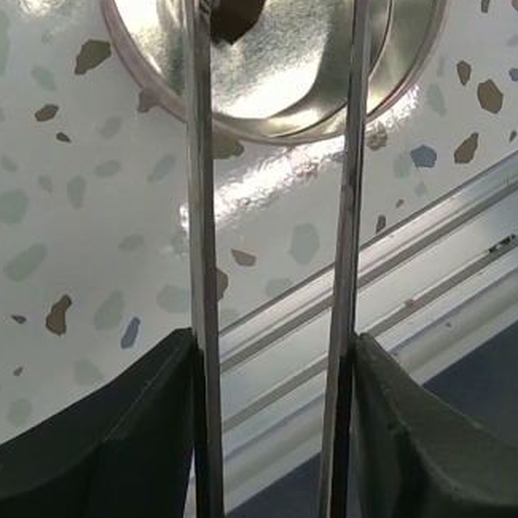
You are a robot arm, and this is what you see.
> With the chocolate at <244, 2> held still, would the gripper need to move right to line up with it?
No.
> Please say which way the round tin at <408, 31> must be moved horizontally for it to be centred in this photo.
Left.
